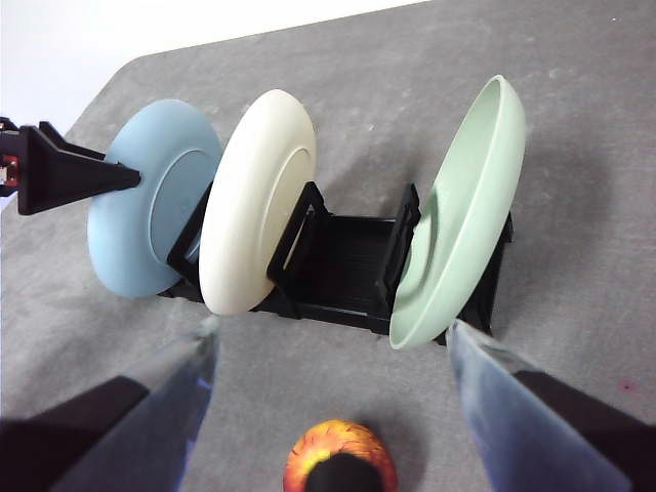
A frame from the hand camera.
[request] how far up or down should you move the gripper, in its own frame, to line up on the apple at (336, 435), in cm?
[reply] Down by 15.4 centimetres.
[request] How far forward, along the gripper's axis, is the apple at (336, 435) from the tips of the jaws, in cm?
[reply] 12.3 centimetres.
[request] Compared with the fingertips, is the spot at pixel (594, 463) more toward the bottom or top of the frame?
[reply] Bottom.
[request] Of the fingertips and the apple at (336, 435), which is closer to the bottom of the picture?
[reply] The apple at (336, 435).
